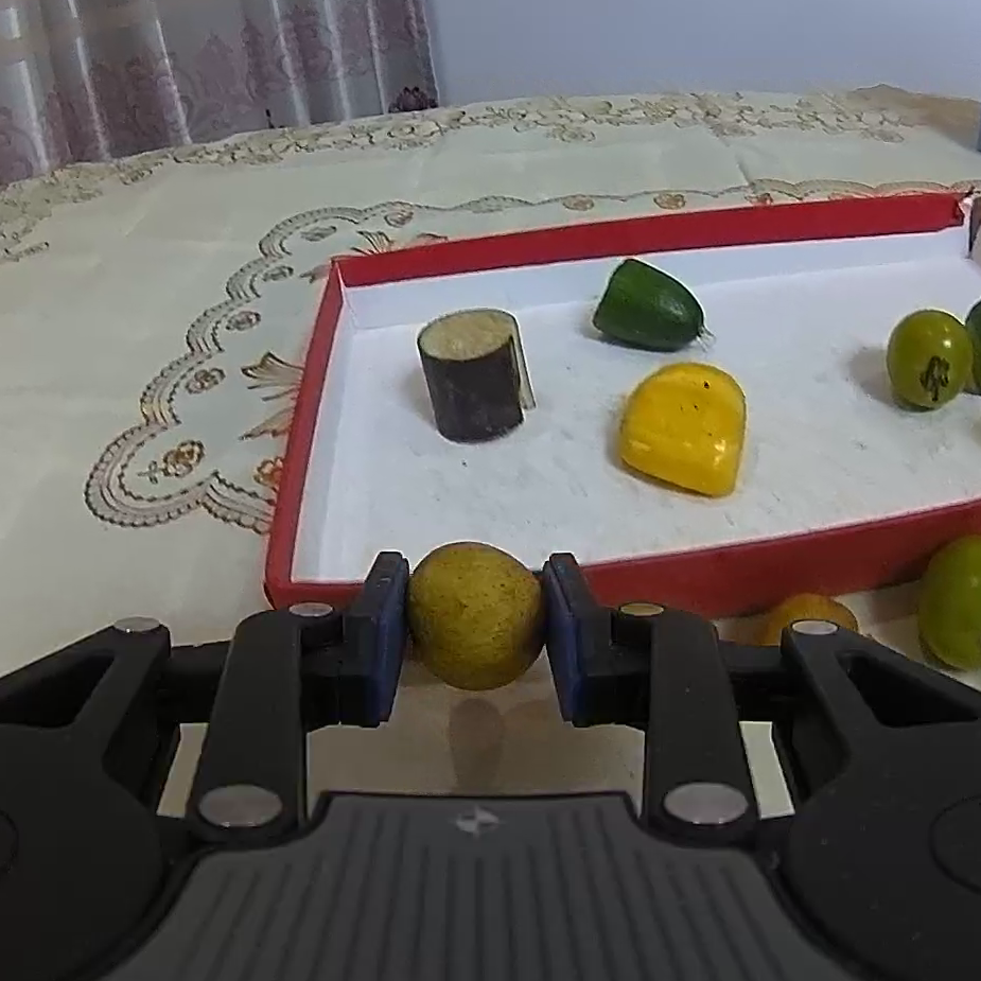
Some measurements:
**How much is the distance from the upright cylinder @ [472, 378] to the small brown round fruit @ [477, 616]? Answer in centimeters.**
Roughly 14.0 cm.

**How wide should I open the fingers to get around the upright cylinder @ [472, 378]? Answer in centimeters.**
Around 3.3 cm across.

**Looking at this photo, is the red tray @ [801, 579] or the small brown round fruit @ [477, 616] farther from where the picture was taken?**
The red tray.

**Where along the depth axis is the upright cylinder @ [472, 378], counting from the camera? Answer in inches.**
10.1 in or so.

